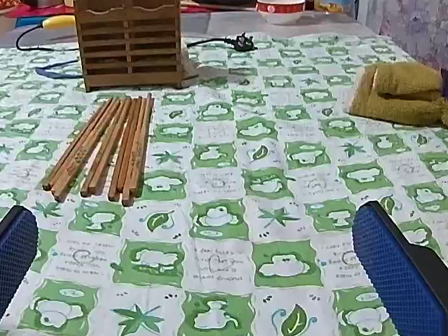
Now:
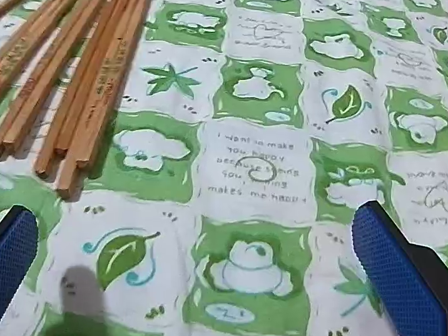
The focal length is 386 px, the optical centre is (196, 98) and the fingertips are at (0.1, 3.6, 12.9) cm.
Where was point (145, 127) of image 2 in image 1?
[159, 175]
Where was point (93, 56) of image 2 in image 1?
[124, 152]
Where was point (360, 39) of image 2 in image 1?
[268, 124]
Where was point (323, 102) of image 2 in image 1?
[247, 155]
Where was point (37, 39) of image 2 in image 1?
[89, 148]
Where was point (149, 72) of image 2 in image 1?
[156, 156]
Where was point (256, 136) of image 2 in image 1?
[213, 172]
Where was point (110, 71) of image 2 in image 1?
[136, 156]
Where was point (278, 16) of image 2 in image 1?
[221, 122]
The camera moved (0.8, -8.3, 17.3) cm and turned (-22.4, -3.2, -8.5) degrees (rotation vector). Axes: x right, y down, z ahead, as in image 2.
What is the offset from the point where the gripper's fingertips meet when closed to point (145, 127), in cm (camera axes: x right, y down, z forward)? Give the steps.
Same point in image 1: (159, 175)
Lens distortion: small
With the camera's turn undone = (159, 175) rotated by (22.4, 3.2, 8.5) degrees = (181, 18)
Shift in y = 18 - 127 = -109 px
Pixels from centre = 18 - 98 = -80 px
Depth = (focal length × move down - pixels from centre × move ahead) / shift = (386 × (-8.3) - (-80) × 17.3) / (-109) = (-3203.8 - (-1384)) / (-109) = -1819.8 / (-109) = 16.7 cm
Right of the camera = (x - centre x) × depth / focal length = (145 - 196) × 16.7 / 386 = -2.2 cm
Down from the camera = (y - centre y) × depth / focal length = (127 - 98) × 16.7 / 386 = 1.3 cm
Offset = (right, down, depth) - fingertips = (-2.2, 1.3, 16.7) - (0.1, 3.6, 12.9) = (-2.3, -2.3, 3.8) cm
Between the fingers? no
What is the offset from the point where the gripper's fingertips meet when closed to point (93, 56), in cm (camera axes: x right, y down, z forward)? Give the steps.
Same point in image 1: (124, 152)
Lens distortion: small
With the camera's turn undone = (124, 152) rotated by (22.4, 3.2, 8.5) degrees = (149, -11)
Shift in y = -11 - 56 = -67 px
Pixels from centre = -11 - 98 = -109 px
Depth = (focal length × move down - pixels from centre × move ahead) / shift = (386 × (-8.3) - (-109) × 17.3) / (-67) = (-3203.8 - (-1885.7)) / (-67) = -1318.1 / (-67) = 19.7 cm
Right of the camera ≈ -5.4 cm
Down from the camera ≈ -2.2 cm
Offset = (right, down, depth) - fingertips = (-5.4, -2.2, 19.7) - (0.1, 3.6, 12.9) = (-5.5, -5.8, 6.8) cm
Between the fingers? no
